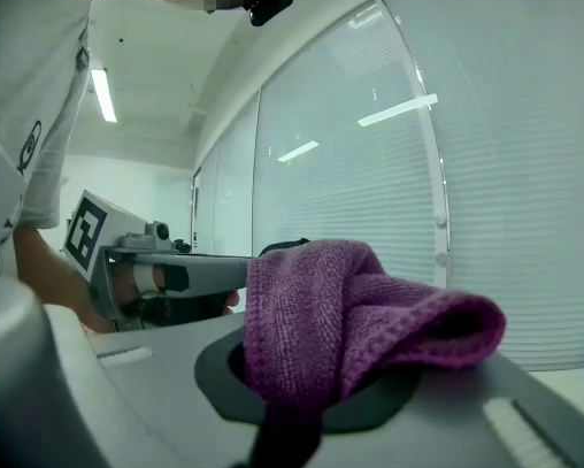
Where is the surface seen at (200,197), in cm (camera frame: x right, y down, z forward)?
(-160.6, -61.2, 285.8)

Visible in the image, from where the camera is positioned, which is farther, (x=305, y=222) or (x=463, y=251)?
(x=305, y=222)

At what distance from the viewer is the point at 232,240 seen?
157.6 cm

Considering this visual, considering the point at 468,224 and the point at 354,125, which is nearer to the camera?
the point at 468,224

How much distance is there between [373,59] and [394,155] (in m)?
0.481

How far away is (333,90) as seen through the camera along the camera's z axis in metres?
0.650

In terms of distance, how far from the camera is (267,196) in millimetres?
1097

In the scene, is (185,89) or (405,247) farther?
(185,89)

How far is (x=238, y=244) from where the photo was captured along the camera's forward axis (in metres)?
1.465

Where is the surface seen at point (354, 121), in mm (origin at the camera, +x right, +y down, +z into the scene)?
(247, -457, 586)

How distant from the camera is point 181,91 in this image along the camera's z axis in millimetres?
2116

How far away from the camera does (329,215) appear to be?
2.359 feet

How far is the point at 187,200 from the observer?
3.653 meters

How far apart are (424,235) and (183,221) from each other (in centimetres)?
427.7

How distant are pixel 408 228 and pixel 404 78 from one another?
546 millimetres

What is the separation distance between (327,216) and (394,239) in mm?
304

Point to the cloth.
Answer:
(340, 319)

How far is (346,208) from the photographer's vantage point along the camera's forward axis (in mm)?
650
